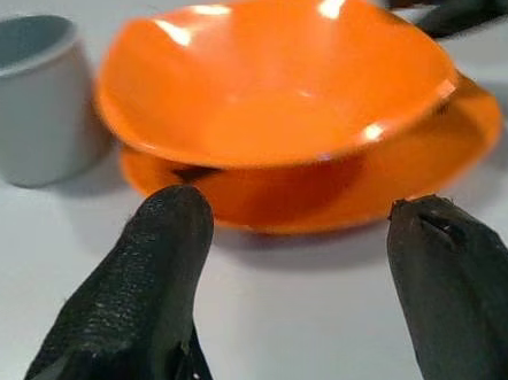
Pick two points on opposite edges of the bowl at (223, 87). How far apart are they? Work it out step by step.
Physical size ≈ 18.4 cm
Edges: (97, 108), (444, 53)
Size in pixels = sqrt((444 - 97)^2 + (108 - 53)^2) = 351 px
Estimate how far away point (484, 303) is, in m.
0.065
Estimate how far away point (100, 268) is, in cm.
6.8
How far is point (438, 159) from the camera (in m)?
0.260
